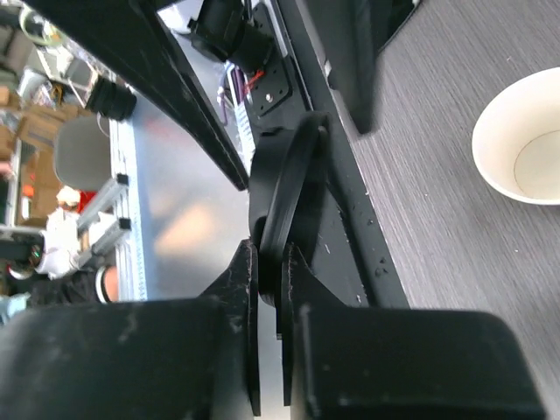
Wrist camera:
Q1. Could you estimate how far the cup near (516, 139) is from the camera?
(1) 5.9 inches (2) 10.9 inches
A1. (2)

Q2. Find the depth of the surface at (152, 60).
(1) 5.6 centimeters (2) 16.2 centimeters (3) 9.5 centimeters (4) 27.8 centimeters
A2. (3)

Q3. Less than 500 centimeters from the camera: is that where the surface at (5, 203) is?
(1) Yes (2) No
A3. (1)

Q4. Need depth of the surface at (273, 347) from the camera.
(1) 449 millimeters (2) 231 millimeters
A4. (1)

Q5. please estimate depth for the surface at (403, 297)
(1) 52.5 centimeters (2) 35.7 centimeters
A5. (2)

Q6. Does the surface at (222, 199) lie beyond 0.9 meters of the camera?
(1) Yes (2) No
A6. (2)

